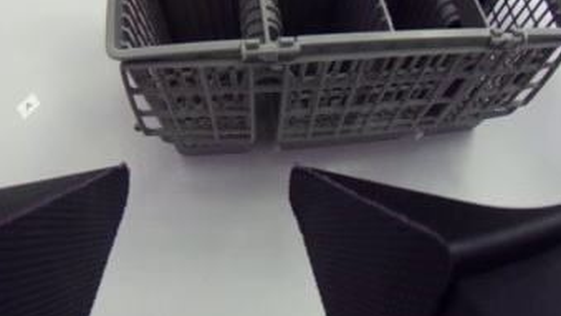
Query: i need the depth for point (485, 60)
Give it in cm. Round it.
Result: 15
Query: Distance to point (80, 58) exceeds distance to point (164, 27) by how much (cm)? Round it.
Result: 6
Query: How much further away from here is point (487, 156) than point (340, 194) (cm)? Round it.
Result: 16
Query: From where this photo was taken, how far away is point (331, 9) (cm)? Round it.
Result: 21
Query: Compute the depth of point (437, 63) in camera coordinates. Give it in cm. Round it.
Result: 15
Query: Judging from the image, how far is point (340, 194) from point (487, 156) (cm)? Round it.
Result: 21
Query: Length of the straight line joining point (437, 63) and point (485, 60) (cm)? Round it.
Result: 3
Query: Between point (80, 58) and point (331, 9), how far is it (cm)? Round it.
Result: 19
